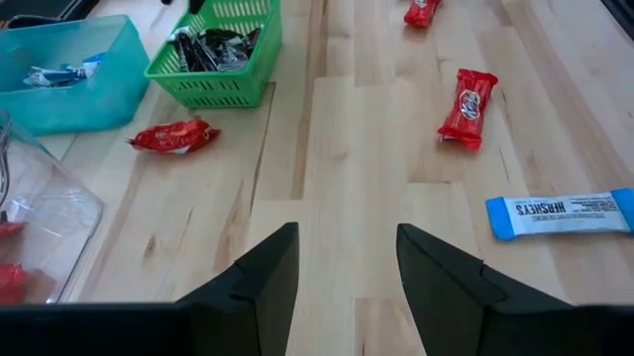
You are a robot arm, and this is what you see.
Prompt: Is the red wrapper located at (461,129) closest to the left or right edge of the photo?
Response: right

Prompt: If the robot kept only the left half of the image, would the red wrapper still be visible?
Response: no

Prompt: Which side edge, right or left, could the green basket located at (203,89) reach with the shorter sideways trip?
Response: left

